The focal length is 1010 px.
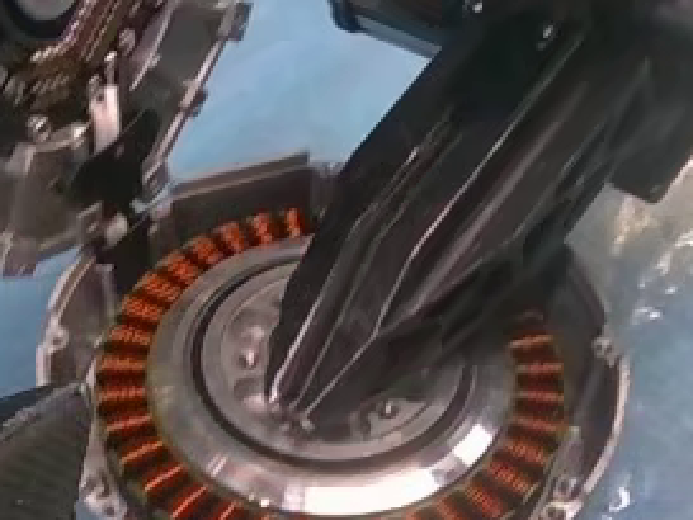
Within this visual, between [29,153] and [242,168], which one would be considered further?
[242,168]

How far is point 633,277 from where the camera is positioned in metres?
0.21

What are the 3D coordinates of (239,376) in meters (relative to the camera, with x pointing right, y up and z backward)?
(-0.016, -0.019, -0.156)

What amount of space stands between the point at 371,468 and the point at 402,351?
1.8 centimetres

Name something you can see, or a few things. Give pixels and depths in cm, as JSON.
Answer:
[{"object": "motor", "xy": [346, 452], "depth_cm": 14.8}]

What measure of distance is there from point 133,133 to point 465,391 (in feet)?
0.23

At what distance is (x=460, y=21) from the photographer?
0.16 m

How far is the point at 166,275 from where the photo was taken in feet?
0.57

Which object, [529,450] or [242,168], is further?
[242,168]

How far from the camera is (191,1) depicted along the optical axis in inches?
6.90

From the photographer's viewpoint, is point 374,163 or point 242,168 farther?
point 242,168

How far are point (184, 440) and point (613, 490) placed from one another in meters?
0.07

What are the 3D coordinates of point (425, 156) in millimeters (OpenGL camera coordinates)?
(12, 15, -153)

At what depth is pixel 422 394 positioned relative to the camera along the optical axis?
15.6 centimetres

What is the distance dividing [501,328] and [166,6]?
0.256ft

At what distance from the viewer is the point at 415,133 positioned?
15.5 cm

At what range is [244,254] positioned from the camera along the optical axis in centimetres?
17.5

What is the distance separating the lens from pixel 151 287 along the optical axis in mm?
170
